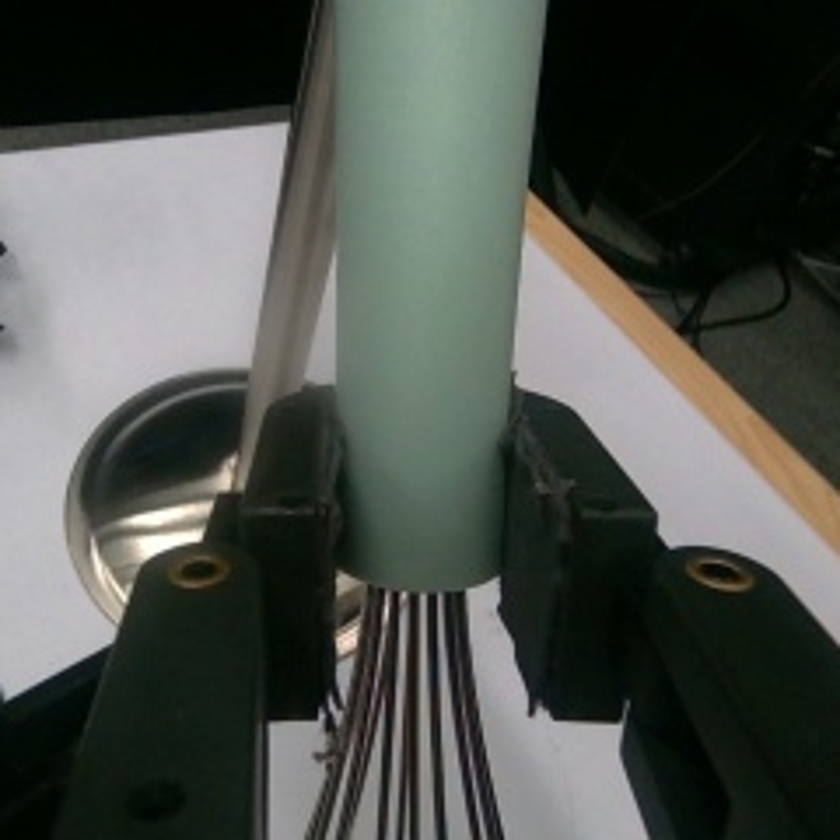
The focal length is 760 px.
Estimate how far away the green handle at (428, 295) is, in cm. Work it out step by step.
Physical size: about 2.2 cm
Edge pixels: (337, 295), (516, 295)
Size in the image = 516 - 337 = 179 px
Distance from the camera = focal length * physical size / size in the image = 760 * 2.2 / 179 = 9.3 cm
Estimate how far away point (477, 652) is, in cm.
29.7
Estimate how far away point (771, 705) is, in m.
0.055
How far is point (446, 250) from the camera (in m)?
0.087
